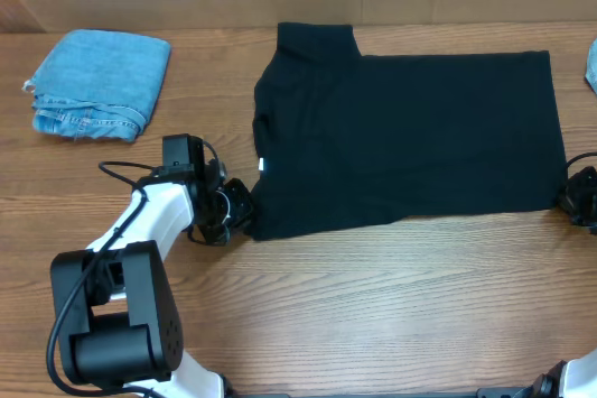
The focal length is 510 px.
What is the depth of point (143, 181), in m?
0.66
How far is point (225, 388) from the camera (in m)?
0.70
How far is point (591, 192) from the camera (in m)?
0.83
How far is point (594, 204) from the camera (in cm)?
81.3
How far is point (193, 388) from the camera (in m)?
0.59
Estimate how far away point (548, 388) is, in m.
0.70
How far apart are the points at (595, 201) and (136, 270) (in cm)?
67.7
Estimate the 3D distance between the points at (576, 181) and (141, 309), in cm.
68.9
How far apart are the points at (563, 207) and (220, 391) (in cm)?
61.6
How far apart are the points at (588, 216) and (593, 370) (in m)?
0.30
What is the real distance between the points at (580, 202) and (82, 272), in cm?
72.7
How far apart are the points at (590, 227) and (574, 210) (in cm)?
4.0
